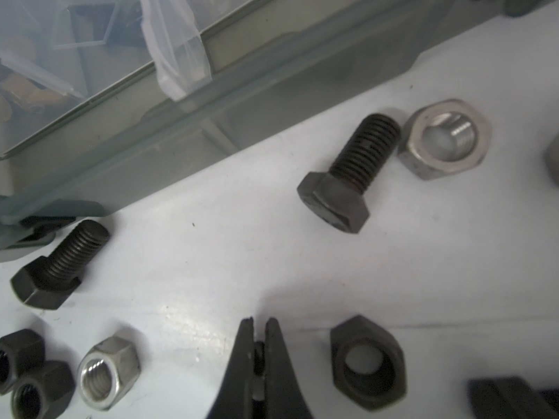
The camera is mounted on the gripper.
| closest between point (490, 56) and the organizer box seen at (147, 152) | organizer box seen at (147, 152) |
| the silver nut seen at (445, 140) z distance from camera (metres) | 0.095 |
| point (370, 364) camera depth (metres) | 0.098 |
| sensor-to-point (382, 337) distance (metres) | 0.087 |
| point (513, 262) z distance from camera (metres) | 0.093 |
